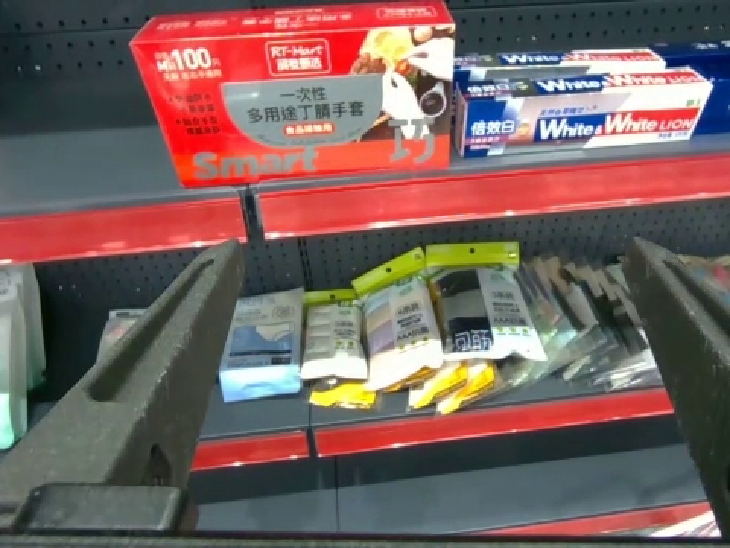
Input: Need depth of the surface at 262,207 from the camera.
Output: 429 mm
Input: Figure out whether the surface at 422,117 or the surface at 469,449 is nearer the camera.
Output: the surface at 422,117
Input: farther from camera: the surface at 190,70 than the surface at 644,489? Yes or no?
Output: no
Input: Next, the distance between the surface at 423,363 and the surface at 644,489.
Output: 609 mm
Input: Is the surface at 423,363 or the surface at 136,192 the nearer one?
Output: the surface at 136,192
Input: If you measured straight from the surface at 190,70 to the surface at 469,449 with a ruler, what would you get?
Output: 895 mm
